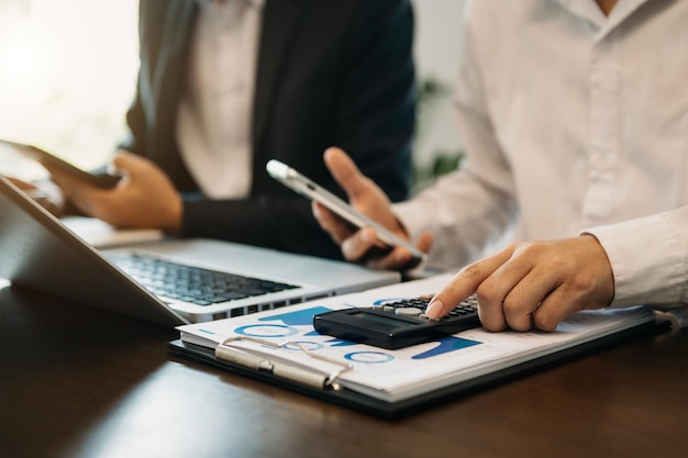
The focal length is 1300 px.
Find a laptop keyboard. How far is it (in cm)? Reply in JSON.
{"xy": [193, 281], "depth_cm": 96.3}
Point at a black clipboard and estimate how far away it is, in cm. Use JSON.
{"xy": [431, 395], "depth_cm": 69.4}
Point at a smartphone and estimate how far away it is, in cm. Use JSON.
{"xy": [335, 204], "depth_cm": 99.3}
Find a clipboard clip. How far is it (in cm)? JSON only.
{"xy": [279, 366], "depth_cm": 72.7}
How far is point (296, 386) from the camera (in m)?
0.716
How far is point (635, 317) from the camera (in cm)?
86.5
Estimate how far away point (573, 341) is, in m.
0.797
